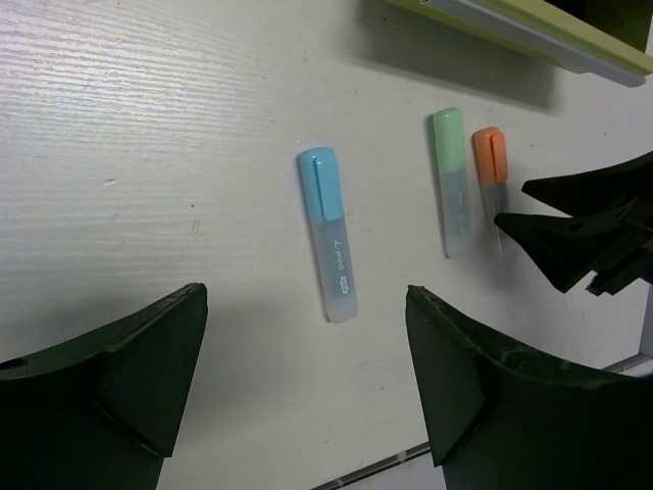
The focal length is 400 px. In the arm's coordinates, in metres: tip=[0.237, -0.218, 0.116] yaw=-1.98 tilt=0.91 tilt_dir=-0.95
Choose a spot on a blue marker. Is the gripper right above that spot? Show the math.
Blue marker: pixel (318, 162)
Spot straight below the gripper: (213, 256)
Offset right in the picture ≈ 0.061 m
Offset up in the picture ≈ 0.055 m
Picture right, in the arm's axes = (cos(yaw), sin(yaw)) = (cos(-1.98), sin(-1.98)) = (-0.398, -0.917)
Picture up, in the arm's axes = (-sin(yaw), cos(yaw)) = (0.917, -0.398)
Move = offset right · picture right + offset up · picture up = 0.061 · (-0.398, -0.917) + 0.055 · (0.917, -0.398) = (0.026, -0.078) m
New position = tip + move = (0.237, -0.218) + (0.026, -0.078) = (0.263, -0.296) m
Distance to move = √(0.026² + (-0.078)²) = 0.082 m
Lined up (within 0.02 m)? 0.082 ≥ 0.02, so no
